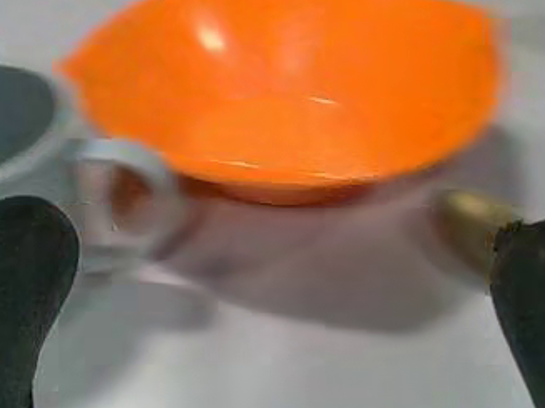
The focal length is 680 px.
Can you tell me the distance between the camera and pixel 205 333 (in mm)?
263

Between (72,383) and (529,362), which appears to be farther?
(72,383)

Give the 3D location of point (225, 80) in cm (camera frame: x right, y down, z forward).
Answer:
(-2.6, -6.7, 36.7)

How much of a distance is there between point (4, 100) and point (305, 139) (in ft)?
0.496

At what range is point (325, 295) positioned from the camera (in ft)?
0.914

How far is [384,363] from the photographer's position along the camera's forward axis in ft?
0.840

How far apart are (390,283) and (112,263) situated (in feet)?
0.371

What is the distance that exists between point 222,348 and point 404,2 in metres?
0.204

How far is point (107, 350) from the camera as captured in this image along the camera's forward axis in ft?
0.838

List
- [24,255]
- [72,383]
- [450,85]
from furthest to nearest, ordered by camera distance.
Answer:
[450,85]
[72,383]
[24,255]

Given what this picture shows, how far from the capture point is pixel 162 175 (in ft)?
0.775

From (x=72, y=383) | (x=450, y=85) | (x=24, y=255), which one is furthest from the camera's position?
(x=450, y=85)

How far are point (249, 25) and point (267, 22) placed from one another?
0.010 metres

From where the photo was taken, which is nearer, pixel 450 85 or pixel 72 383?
pixel 72 383

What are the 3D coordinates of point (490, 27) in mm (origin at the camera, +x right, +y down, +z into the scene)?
(102, -83, 322)

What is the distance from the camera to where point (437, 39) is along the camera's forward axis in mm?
339

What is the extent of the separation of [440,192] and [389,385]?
0.110m

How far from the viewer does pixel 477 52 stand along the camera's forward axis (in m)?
0.319

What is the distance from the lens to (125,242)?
0.856 ft

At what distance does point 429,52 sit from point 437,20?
16mm

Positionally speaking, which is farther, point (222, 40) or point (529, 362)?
point (222, 40)

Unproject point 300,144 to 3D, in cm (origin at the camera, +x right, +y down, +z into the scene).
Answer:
(1.4, -3.0, 34.3)

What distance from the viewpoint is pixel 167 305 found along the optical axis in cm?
27.2
